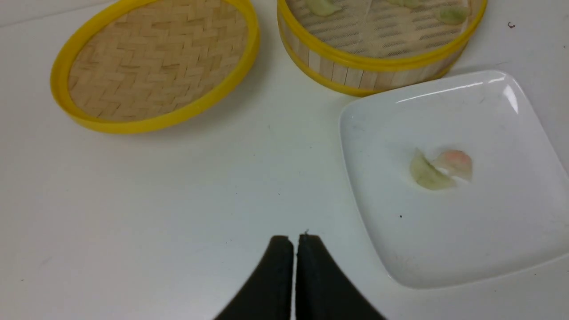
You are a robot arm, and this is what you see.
Prompt: What distance is the plate at pixel column 467, row 249 from the camera at?
Response: Approximately 17.0 inches.

Prompt: Is the surface at column 98, row 254 set back farther from the camera than the surface at column 176, row 50? Answer yes or no.
Response: No.

Prompt: Could you check if the surface at column 529, row 257 is closer to the camera than 40 inches? Answer yes or no.
Response: Yes.

Prompt: What distance separates the surface at column 449, row 268 from the camera?
Response: Looks like 16.7 inches.

Prompt: What is the distance between the camera and the surface at column 390, row 132?
Response: Roughly 19.1 inches from the viewpoint.

Prompt: Need depth of the surface at column 158, row 253 from the camera.
Response: The surface at column 158, row 253 sits about 17.5 inches away.

Prompt: how far away is the surface at column 31, row 196 from the camera in this shot
Response: Roughly 18.5 inches.

